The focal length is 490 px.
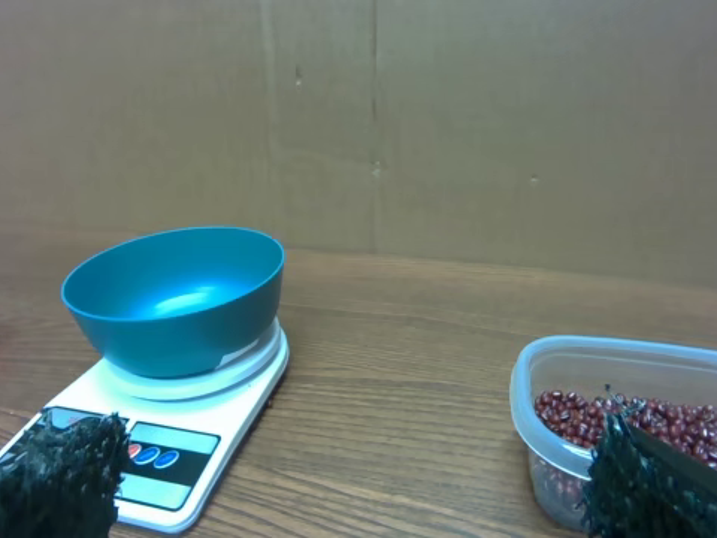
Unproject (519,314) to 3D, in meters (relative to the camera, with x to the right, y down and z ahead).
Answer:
(0.167, 0.047, 0.502)

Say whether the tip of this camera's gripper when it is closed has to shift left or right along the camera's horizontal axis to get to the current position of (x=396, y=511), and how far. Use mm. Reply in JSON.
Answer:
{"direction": "right", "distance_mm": 22}

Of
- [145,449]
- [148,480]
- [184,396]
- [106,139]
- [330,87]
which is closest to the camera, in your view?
[148,480]

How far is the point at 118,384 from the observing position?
14.07 inches

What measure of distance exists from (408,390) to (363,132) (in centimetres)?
33.9

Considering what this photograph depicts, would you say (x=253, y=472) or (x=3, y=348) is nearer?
(x=253, y=472)

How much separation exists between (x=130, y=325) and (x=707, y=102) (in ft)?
1.869

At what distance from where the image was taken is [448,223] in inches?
24.19

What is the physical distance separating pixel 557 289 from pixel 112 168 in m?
0.647

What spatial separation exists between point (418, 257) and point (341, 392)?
0.288m

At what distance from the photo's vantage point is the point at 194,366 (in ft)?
1.140

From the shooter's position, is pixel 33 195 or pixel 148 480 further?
pixel 33 195

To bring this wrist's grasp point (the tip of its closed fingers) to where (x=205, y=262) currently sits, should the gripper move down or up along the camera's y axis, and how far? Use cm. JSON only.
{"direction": "up", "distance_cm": 4.1}

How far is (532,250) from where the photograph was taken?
0.596 m

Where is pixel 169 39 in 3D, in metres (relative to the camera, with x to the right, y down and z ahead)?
(-0.244, -0.297, 0.625)

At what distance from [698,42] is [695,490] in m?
0.556

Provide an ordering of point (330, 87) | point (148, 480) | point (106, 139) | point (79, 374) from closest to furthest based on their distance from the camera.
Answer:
point (148, 480) → point (79, 374) → point (330, 87) → point (106, 139)

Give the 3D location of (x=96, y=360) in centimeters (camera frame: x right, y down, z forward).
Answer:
(-24.2, 8.5, 44.9)

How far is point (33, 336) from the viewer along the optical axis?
49.1 centimetres

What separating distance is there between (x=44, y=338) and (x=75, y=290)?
163 mm

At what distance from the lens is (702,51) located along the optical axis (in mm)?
471

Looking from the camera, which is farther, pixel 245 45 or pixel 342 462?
pixel 245 45

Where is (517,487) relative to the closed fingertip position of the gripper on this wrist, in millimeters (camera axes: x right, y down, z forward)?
(100, 105, 211)

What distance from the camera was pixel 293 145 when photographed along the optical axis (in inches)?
24.96

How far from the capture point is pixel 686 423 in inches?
11.58

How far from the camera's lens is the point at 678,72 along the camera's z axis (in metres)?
0.483

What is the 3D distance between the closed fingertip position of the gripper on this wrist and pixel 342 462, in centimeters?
25.5
